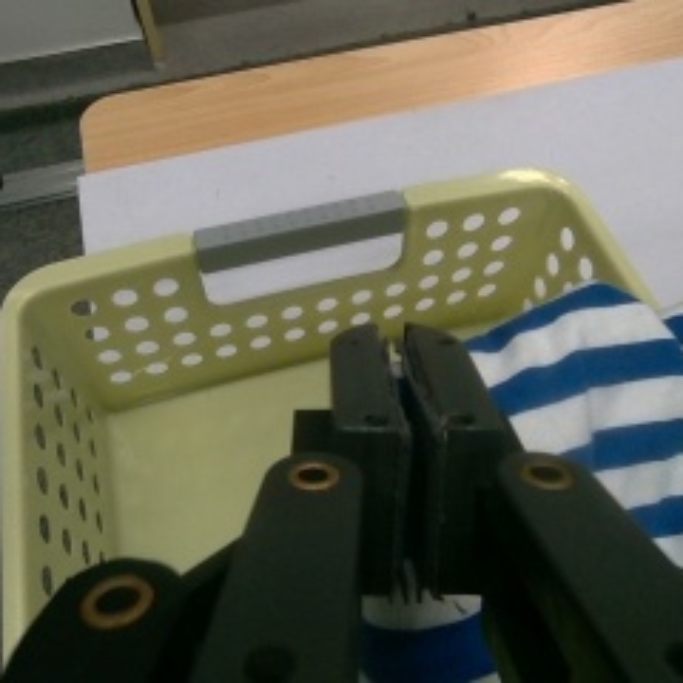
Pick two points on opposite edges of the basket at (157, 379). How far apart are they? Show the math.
True size ≈ 21.7 cm
Edge pixels: (2, 473), (578, 193)
Size in the image = √((578 − 2)² + (473 − 193)²) = 640 px
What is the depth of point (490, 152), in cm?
35.8
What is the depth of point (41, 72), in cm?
127.3
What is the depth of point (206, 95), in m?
0.415
